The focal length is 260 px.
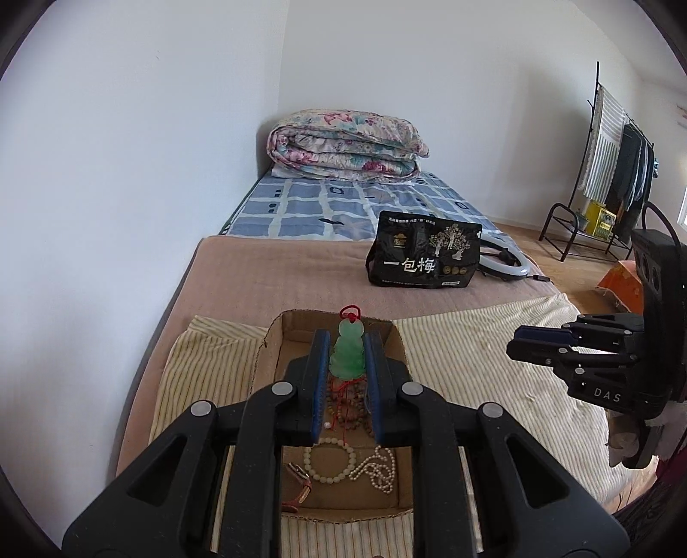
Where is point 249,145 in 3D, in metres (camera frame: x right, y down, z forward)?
(-0.371, -0.490, 0.903)

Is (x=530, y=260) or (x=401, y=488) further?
(x=530, y=260)

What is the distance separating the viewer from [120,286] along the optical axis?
275 millimetres

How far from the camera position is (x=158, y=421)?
23.6 cm

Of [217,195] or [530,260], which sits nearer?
[217,195]

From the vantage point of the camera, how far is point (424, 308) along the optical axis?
19.39 inches

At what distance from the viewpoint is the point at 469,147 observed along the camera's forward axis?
1.57 m

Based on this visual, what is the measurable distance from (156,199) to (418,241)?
1.619 feet

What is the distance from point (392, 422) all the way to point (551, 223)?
268.3cm

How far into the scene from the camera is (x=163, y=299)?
1.314 ft

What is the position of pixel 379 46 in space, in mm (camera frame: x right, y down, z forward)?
(207, -1341, 1141)

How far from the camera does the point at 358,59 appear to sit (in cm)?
119.7

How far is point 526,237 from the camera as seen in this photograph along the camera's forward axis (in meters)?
1.80

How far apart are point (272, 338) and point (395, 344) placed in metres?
0.17

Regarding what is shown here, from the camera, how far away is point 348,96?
1341 millimetres

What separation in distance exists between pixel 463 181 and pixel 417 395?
1.98m

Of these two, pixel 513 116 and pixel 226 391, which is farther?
pixel 513 116

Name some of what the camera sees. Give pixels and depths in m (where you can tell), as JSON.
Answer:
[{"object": "green jade pendant", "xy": [349, 353], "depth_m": 0.120}, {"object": "pearl strand", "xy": [378, 468]}, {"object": "folded floral quilt", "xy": [347, 143], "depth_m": 1.089}, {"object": "clothes rack", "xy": [609, 172]}, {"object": "cardboard box", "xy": [267, 344], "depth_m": 0.315}]
